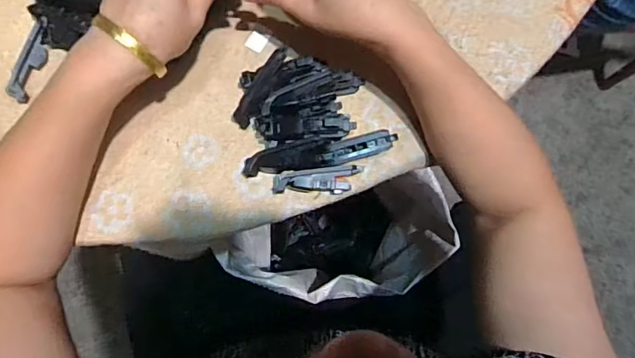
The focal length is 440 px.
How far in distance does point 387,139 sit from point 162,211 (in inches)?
7.86

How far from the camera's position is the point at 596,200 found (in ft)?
4.005

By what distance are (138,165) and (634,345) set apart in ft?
4.606

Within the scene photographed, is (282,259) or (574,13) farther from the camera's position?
(282,259)

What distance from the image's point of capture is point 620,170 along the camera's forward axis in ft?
4.034

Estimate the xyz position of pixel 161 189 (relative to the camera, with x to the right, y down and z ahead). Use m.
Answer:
(-0.134, 0.009, 0.381)

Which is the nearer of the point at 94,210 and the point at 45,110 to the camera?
the point at 45,110

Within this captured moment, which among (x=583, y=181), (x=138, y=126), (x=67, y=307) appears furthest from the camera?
(x=583, y=181)

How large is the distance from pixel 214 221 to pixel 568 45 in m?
1.194

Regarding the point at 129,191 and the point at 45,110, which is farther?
the point at 129,191

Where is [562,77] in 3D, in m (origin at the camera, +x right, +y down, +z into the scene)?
(0.680, -0.281, 1.236)

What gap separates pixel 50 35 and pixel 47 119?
124mm

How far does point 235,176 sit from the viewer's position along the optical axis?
1.263 ft

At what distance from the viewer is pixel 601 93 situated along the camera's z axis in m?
1.204

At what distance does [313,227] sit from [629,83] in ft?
3.137

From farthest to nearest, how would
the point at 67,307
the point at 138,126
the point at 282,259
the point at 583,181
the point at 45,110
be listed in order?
the point at 583,181, the point at 67,307, the point at 282,259, the point at 138,126, the point at 45,110

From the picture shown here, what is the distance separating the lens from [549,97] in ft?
4.160

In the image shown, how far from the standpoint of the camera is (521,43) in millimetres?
417

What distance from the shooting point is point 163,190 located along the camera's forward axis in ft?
1.250

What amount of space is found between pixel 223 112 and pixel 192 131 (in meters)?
0.032

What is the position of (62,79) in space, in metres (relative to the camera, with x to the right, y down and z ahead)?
(-0.169, -0.066, 0.295)

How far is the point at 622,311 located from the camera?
1203 mm

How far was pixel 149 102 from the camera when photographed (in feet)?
1.275
